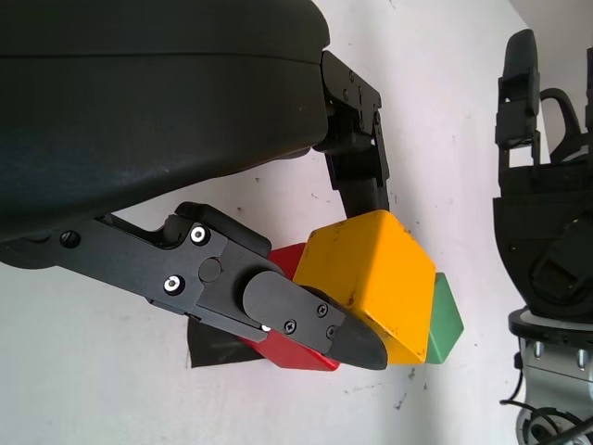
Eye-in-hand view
Estimate the distance from the camera to the spot at (524, 54). (Unit: cm) Answer: 26.2
Is the spot at (334, 376) in front of the spot at (577, 226), as seen from the camera? Answer: No
how far the spot at (367, 389) from the spot at (367, 30)
(Unit: cm) Answer: 31.0
If I drew a straight line from the spot at (524, 54) to the spot at (577, 226), how long would it be in cm? Answer: 13.6
